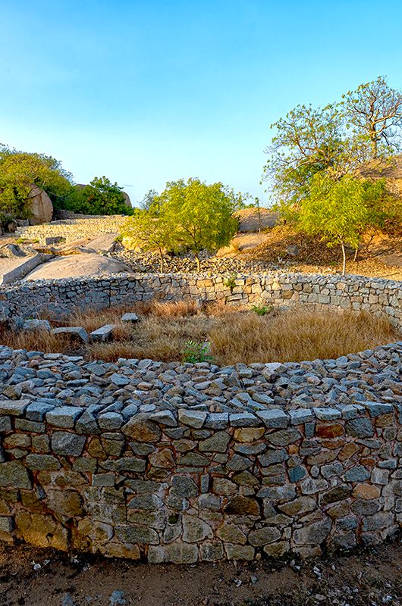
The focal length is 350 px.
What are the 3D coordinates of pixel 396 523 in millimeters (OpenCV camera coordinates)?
(2037, 2298, 3615)

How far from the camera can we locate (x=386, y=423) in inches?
134

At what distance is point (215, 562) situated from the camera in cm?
333

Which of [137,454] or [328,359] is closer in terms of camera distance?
[137,454]

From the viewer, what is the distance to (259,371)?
175 inches

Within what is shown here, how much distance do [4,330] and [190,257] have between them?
14312 mm

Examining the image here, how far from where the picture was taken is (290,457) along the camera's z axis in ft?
10.6

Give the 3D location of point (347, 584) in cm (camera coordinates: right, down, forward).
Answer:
(132, 255, 314)

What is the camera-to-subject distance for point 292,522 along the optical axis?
130 inches

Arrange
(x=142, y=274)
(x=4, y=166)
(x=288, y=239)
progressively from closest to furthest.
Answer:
(x=142, y=274) → (x=288, y=239) → (x=4, y=166)

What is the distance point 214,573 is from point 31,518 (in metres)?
1.88

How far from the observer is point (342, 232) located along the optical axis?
15844 millimetres

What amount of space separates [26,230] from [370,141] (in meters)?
27.1

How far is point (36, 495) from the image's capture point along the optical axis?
3400 millimetres

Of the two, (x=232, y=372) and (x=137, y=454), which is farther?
(x=232, y=372)

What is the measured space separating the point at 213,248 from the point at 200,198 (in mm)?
3086

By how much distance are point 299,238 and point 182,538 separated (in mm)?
21370

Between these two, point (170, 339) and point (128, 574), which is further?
point (170, 339)

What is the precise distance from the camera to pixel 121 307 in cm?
1080

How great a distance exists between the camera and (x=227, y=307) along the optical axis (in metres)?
10.9

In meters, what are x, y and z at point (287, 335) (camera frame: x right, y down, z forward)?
(1.59, 0.59, 6.34)

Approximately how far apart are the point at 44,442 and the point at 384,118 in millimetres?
26955

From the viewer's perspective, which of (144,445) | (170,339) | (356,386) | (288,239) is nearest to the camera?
(144,445)
